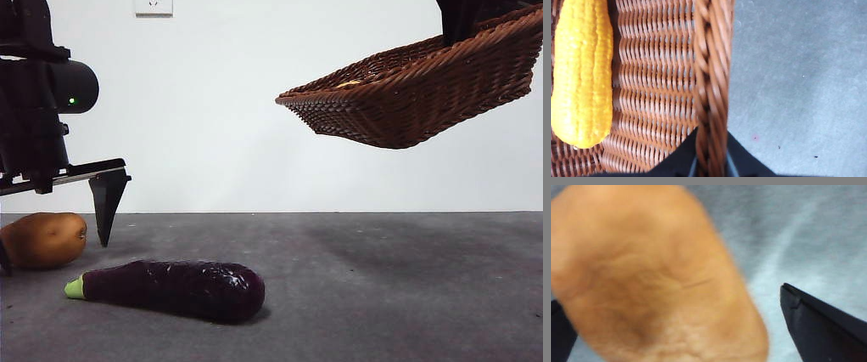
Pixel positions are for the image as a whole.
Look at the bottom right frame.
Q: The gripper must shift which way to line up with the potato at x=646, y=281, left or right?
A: Left.
